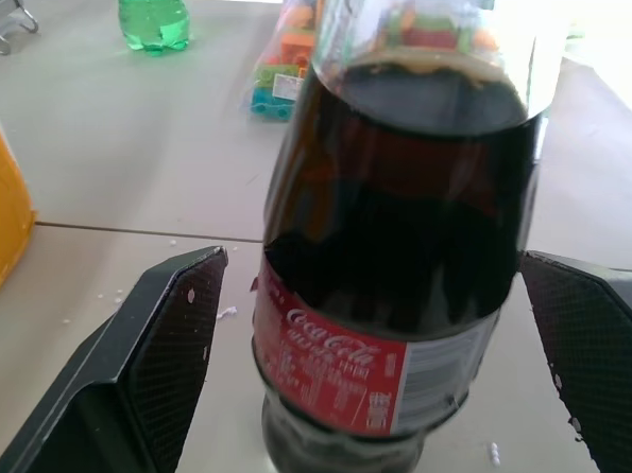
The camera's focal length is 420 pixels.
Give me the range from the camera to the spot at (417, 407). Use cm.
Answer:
8.9 centimeters.
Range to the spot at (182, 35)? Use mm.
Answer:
414 millimeters.
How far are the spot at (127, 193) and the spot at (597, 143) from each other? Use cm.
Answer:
35.0 centimeters.
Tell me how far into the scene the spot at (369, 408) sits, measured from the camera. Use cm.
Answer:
8.7 centimeters.
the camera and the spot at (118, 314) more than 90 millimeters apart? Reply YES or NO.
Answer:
NO.
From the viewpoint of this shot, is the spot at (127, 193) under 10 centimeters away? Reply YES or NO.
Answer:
NO.
